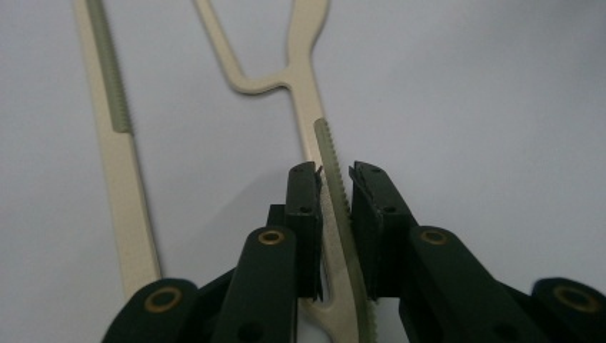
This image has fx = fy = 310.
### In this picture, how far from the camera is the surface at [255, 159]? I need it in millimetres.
108 mm

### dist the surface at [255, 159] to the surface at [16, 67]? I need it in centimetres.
11.9 cm

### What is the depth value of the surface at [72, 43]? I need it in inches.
5.5 in

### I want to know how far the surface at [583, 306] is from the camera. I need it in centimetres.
5.7 cm

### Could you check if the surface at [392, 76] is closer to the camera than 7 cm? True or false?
false

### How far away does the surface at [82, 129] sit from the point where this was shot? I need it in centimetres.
12.4 cm

